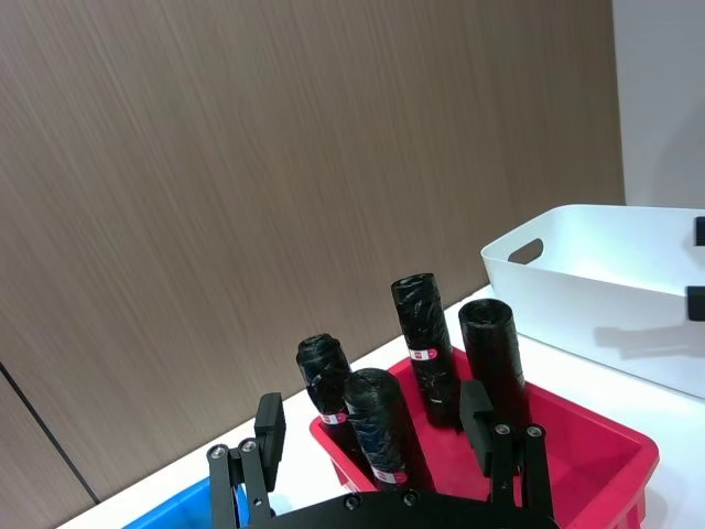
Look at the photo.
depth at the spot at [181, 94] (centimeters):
48.1
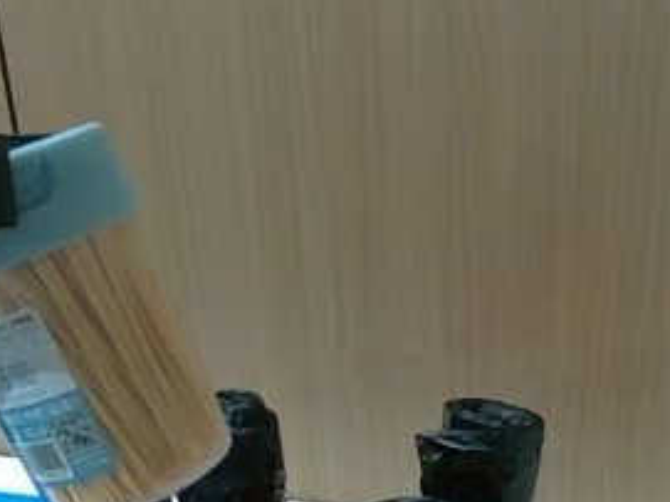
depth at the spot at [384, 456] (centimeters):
66.7
